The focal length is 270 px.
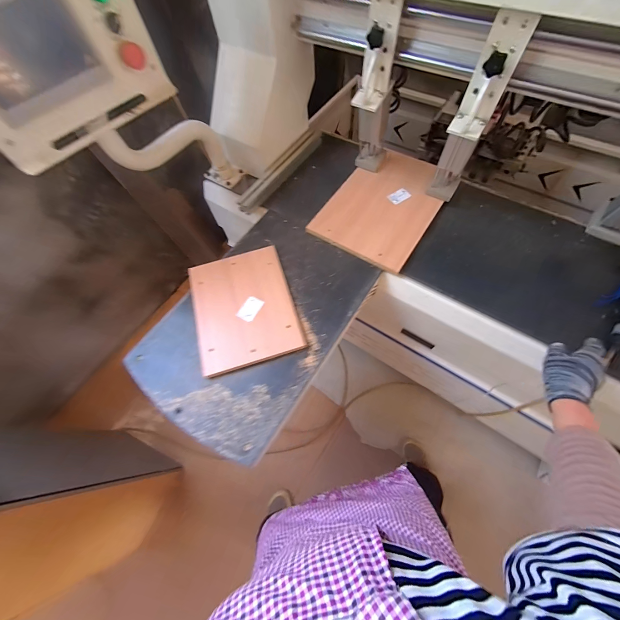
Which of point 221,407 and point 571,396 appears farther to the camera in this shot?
point 221,407

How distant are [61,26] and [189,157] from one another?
71.2cm

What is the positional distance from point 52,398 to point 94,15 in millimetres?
1520

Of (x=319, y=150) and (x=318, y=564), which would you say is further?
(x=319, y=150)

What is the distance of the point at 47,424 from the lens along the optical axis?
4.269 feet

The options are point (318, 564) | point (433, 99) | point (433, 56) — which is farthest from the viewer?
point (433, 99)

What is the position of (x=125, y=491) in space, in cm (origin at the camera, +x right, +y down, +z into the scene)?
(-78.1, 76.7, 115.9)

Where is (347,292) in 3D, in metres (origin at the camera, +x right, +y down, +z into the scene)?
(0.095, -0.045, 0.705)

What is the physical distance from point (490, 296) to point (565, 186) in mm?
1122

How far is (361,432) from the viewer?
1.35m

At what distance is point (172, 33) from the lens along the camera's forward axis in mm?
1021

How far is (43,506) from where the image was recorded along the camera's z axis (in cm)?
69.6

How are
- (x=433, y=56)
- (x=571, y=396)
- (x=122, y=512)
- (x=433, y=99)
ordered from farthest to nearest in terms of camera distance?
(x=433, y=99)
(x=122, y=512)
(x=433, y=56)
(x=571, y=396)

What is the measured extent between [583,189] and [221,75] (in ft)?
5.24

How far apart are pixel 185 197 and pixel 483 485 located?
1.94 metres

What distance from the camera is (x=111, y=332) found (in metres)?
1.41

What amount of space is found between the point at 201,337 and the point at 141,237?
3.006 ft

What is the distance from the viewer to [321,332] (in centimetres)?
65.9

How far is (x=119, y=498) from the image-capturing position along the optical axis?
3.739ft

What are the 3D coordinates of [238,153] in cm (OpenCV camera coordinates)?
(-22.4, -49.3, 86.4)

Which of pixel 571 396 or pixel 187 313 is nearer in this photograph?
pixel 571 396

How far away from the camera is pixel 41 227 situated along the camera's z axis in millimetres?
964

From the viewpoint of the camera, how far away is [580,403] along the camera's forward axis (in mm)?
432
